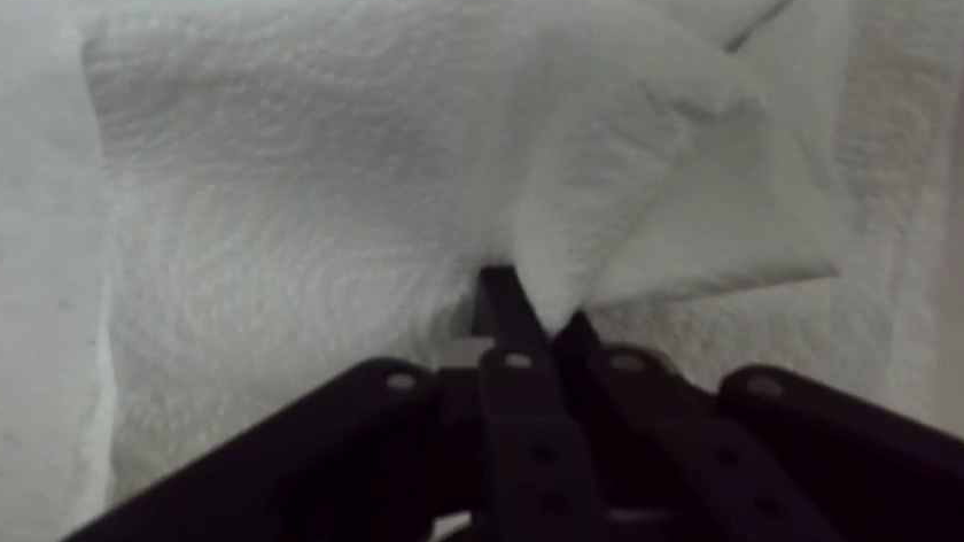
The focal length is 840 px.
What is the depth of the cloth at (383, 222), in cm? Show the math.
Actual span ≈ 14.4 cm
Endpoints: (112, 247), (841, 181)
Apparent span = √((841 - 112)² + (247 - 181)²) = 732 px
Depth = focal length · actual span / apparent span = 840 · 14.4 / 732 = 16.5 cm
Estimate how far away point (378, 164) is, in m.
0.164
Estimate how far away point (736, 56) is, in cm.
15.1
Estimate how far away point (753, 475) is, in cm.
9.5
